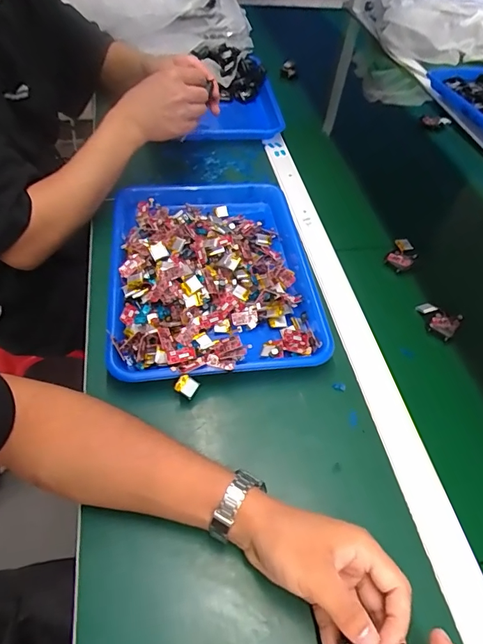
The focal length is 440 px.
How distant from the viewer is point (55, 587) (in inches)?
19.68

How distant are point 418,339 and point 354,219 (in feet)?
5.010

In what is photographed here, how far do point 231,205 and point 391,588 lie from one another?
0.522 meters

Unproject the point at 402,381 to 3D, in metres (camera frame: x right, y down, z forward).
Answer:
(0.202, 0.074, 0.546)

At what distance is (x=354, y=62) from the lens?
4.332 feet

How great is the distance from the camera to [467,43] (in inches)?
40.74

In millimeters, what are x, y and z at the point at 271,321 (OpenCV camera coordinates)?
(36, 0, 519)

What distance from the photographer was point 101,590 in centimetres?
35.6

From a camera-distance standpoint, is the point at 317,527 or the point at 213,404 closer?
the point at 317,527

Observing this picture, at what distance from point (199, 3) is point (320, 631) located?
104.3 cm

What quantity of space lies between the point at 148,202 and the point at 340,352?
35.6 cm

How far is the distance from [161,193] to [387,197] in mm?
1439

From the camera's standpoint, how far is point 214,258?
546mm

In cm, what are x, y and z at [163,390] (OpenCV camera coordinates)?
(-8.3, 7.2, 46.3)

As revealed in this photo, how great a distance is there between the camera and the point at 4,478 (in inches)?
41.74

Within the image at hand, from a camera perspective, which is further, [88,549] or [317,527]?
[88,549]

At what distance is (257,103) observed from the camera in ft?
2.886

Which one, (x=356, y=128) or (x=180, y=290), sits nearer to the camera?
(x=180, y=290)

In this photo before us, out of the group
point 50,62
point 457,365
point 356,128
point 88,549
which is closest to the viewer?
point 88,549

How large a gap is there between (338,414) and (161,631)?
25.0cm

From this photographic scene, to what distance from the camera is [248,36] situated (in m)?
0.919

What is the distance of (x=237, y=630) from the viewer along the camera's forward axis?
0.340 m

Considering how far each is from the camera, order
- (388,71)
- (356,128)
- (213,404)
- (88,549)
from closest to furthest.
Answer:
(88,549) < (213,404) < (388,71) < (356,128)
